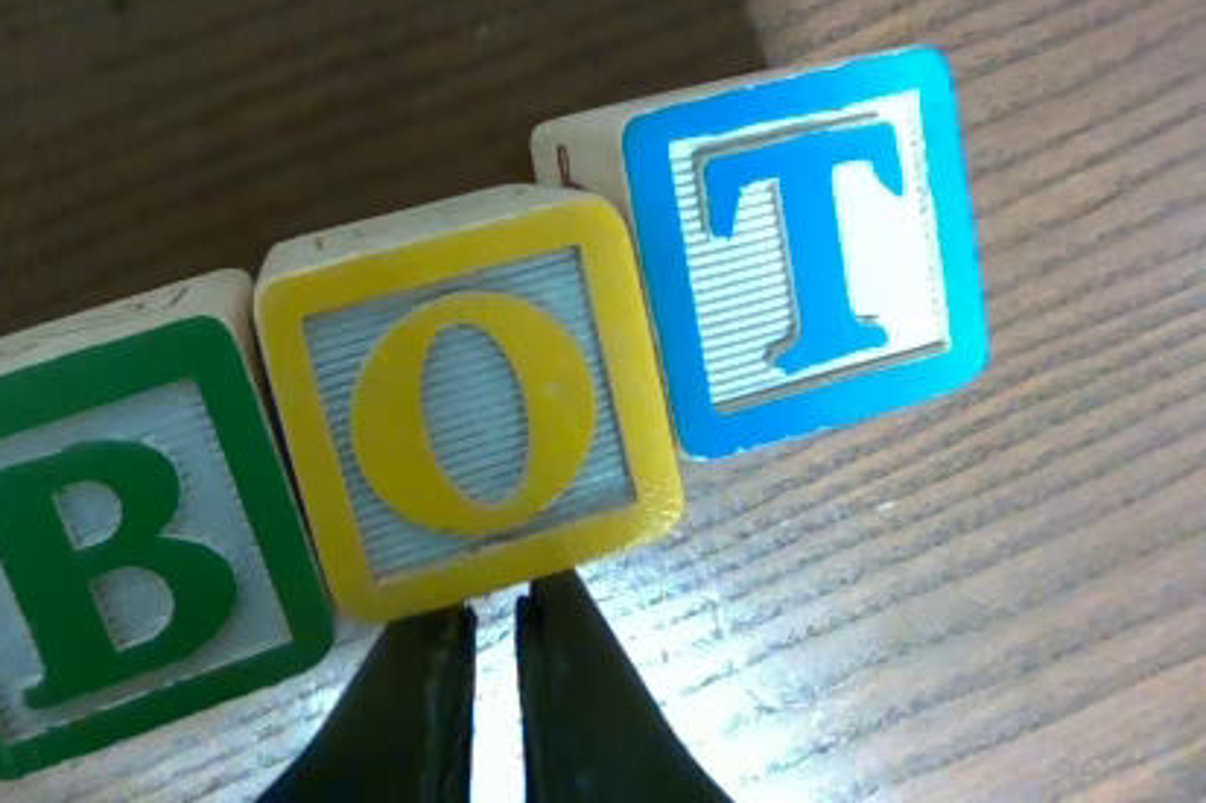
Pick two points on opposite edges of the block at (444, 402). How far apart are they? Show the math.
True span ~ 3.0 cm
Edges: (288, 442), (653, 350)
Apparent span = sqrt((653 - 288)**2 + (442 - 350)**2) = 376 px
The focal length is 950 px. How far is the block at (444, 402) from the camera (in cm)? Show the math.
Distance = focal length * true span / apparent span = 950 * 3.0 / 376 = 7.6 cm
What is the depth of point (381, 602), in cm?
7.6
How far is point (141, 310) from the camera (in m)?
0.080
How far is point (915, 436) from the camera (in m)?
0.118
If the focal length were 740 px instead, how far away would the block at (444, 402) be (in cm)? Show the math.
Distance = focal length * true span / apparent span = 740 * 3.0 / 376 = 5.9 cm
